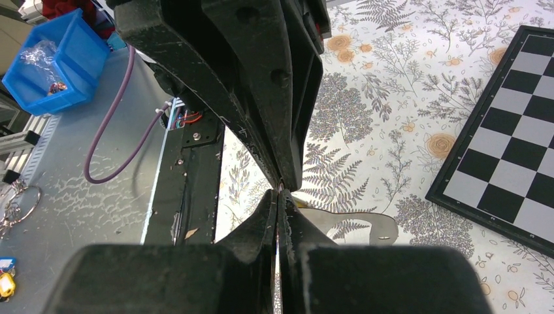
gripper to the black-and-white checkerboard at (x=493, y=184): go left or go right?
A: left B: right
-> B
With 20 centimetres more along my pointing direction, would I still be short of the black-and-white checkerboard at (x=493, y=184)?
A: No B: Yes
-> A
